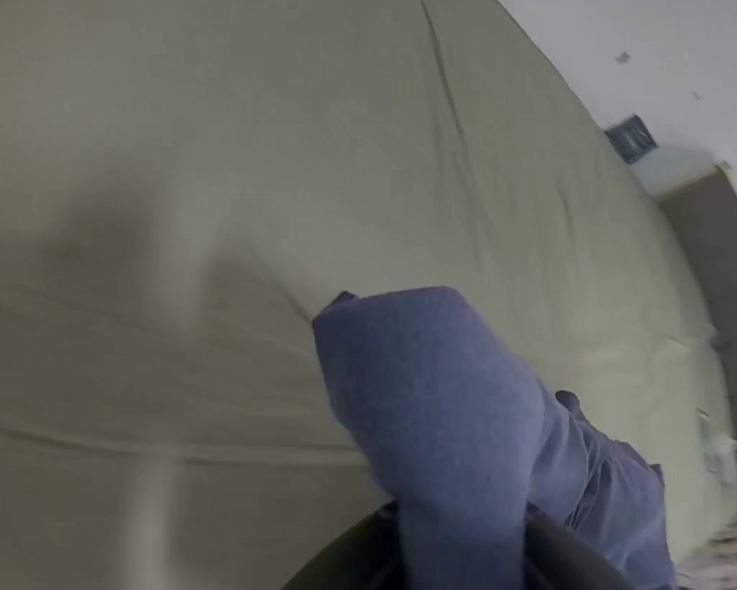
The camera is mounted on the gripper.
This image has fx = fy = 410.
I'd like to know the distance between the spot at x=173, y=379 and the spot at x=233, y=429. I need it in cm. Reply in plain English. Straight line: 3.5 centimeters.
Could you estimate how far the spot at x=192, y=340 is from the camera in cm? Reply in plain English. It's 18.2 centimeters away.
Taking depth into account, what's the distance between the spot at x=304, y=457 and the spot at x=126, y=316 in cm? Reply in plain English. It comes to 10.6 centimeters.
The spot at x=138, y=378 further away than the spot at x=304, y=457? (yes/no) no
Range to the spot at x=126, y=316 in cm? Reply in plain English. Looks like 16.7 centimeters.
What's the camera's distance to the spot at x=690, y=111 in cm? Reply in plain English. Approximately 90.8 centimeters.
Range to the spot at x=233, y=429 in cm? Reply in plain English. The spot at x=233, y=429 sits about 17.6 centimeters away.
